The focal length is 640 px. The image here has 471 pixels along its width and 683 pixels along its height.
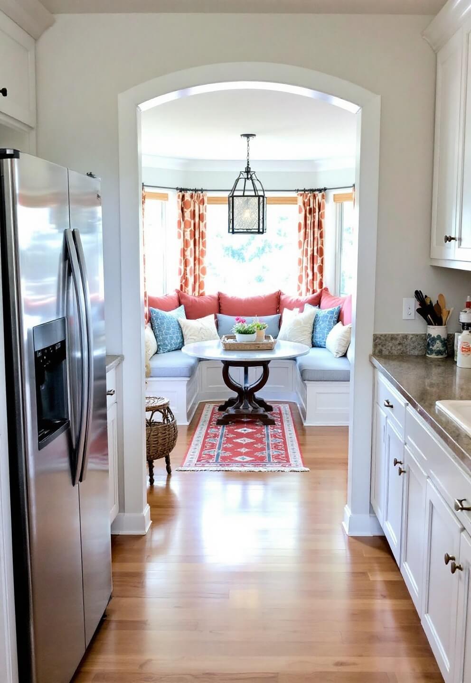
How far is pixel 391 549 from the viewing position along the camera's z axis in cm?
301

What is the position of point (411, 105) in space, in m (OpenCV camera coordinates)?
(0.85, -1.14, 3.12)

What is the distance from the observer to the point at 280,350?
18.5ft

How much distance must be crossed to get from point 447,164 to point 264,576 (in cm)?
204

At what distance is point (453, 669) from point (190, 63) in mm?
2719

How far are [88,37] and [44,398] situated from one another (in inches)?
77.4

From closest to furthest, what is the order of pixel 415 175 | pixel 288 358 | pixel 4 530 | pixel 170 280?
pixel 4 530 < pixel 415 175 < pixel 288 358 < pixel 170 280

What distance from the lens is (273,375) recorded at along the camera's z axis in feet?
21.8

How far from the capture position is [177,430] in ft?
14.8

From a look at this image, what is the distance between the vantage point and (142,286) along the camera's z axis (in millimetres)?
3365

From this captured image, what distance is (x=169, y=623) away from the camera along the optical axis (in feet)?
8.27

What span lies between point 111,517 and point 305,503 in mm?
1202

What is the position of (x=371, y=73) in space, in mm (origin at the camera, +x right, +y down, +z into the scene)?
(652, -1289, 3100)

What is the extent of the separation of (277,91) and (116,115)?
1489mm

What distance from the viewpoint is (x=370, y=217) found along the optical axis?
3.19 meters

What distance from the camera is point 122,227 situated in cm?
320

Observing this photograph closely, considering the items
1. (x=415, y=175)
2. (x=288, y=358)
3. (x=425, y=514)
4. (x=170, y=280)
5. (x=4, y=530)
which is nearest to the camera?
(x=4, y=530)

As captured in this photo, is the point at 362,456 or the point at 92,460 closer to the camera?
the point at 92,460

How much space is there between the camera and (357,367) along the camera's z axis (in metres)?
3.29

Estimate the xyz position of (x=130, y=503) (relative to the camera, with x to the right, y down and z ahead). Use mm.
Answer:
(-545, 846, 3355)

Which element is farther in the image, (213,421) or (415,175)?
(213,421)

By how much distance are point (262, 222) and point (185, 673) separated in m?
4.22
